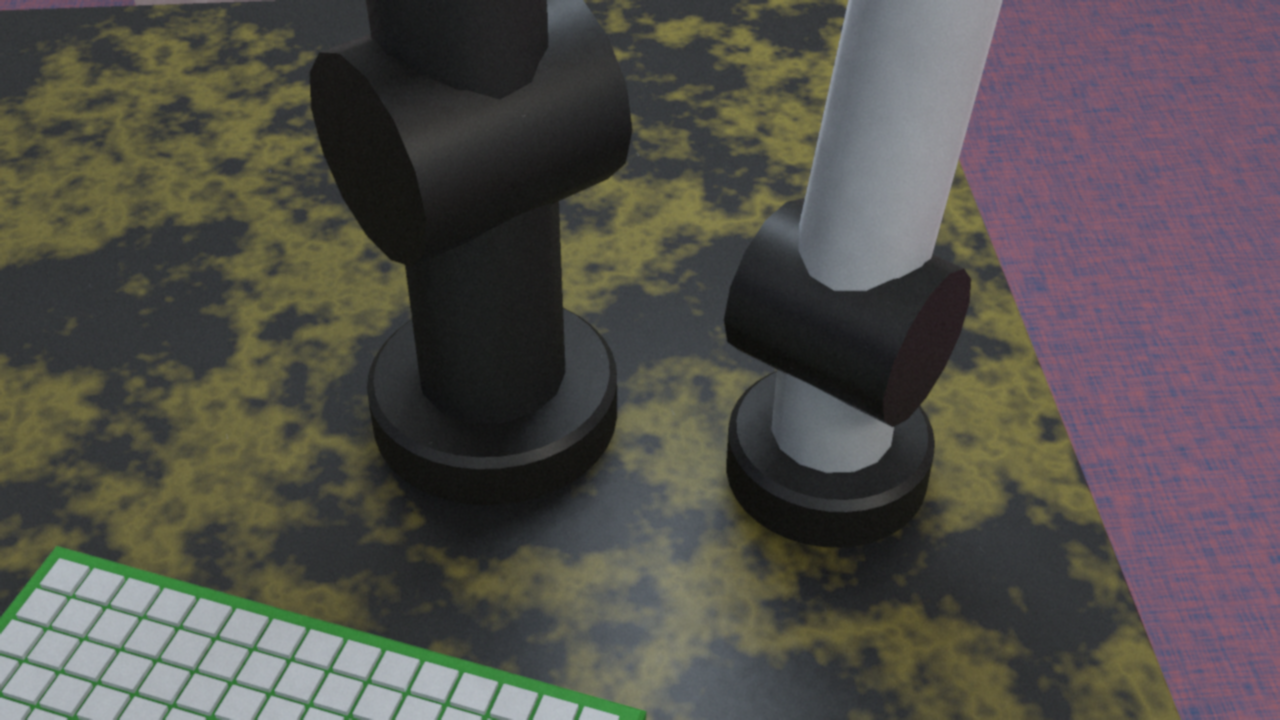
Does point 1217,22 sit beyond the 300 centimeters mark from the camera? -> no
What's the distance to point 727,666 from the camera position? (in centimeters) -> 70.4
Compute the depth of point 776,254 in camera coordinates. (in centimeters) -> 69.1
